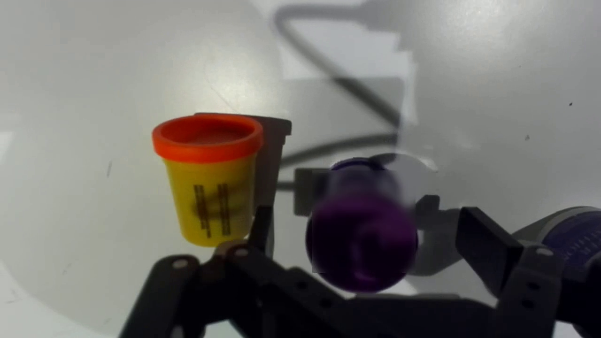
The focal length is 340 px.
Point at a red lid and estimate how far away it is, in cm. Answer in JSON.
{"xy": [201, 137], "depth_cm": 17.6}
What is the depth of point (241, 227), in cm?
17.5
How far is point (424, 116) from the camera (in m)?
0.18
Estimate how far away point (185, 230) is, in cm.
17.1
